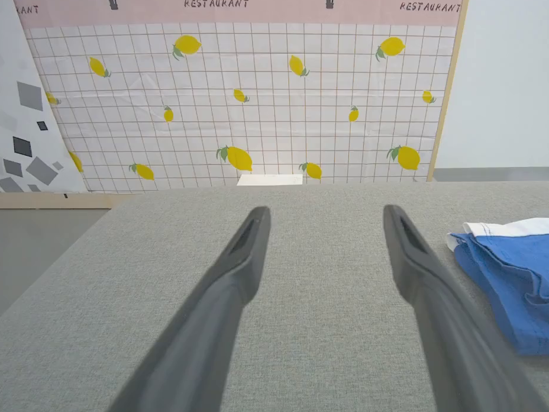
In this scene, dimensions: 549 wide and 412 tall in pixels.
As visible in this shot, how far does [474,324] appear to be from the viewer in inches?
2.24

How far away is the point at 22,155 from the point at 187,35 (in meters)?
0.74

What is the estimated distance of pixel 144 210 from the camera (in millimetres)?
475

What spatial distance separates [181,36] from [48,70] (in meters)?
0.42

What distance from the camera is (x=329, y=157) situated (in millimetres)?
964

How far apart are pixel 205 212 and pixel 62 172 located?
3.028 ft

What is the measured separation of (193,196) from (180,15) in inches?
23.17

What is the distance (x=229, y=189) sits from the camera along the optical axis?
0.51 meters

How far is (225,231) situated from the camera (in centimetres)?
38.7

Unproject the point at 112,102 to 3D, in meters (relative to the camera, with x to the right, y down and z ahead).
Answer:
(-0.493, -0.319, 0.935)

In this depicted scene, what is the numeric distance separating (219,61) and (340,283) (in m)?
0.77

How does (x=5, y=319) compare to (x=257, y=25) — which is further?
(x=257, y=25)

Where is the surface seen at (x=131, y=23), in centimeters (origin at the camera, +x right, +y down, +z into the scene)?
(-38.7, -49.8, 80.7)

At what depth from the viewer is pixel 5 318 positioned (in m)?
0.33

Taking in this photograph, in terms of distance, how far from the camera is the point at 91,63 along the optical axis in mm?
875

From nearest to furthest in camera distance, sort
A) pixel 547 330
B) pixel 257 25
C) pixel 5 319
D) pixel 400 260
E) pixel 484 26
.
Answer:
pixel 400 260
pixel 547 330
pixel 5 319
pixel 257 25
pixel 484 26

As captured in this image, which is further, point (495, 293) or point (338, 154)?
point (338, 154)

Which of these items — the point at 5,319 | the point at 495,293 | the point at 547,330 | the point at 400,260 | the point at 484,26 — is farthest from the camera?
the point at 484,26

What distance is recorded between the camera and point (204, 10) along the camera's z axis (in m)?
0.77

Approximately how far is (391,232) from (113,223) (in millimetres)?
456

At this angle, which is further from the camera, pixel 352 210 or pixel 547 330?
pixel 352 210

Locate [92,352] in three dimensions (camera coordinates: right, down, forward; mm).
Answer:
(-156, 127, 271)

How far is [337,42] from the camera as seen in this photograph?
30.64 inches
